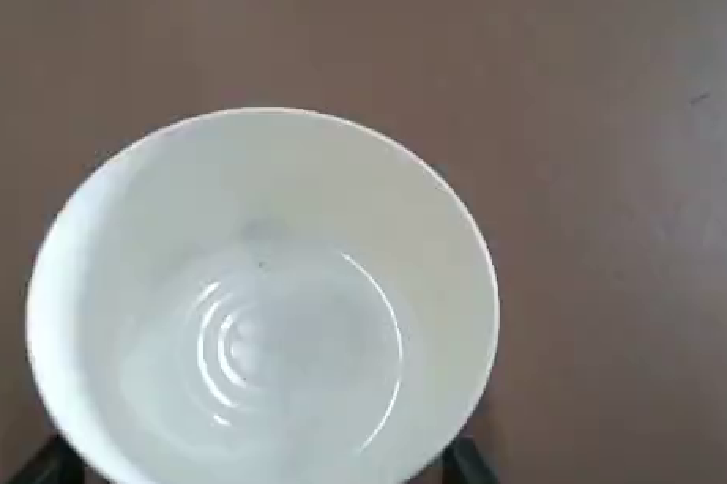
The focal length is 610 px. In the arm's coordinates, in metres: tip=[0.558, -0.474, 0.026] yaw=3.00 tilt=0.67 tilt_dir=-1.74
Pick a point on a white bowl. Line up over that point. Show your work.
White bowl: pixel (262, 319)
Going straight down, the gripper lands at: (267, 447)
Error right in the image ≈ -0.003 m
Error up in the image ≈ 0.036 m
Image right, in the arm's axes = (cos(yaw), sin(yaw)) = (cos(3.00), sin(3.00)) = (-0.990, 0.141)
Image up, in the arm's axes = (-sin(yaw), cos(yaw)) = (-0.141, -0.990)
Move = error right × image right + error up × image up = -0.003 × (-0.990, 0.141) + 0.036 × (-0.141, -0.990) = (-0.002, -0.036) m
New position = tip + move = (0.558, -0.474) + (-0.002, -0.036) = (0.556, -0.510) m
Length of the move = √((-0.002)² + (-0.036)²) = 0.036 m
Already lined up (within 0.02 m)? 0.036 ≥ 0.02, so no
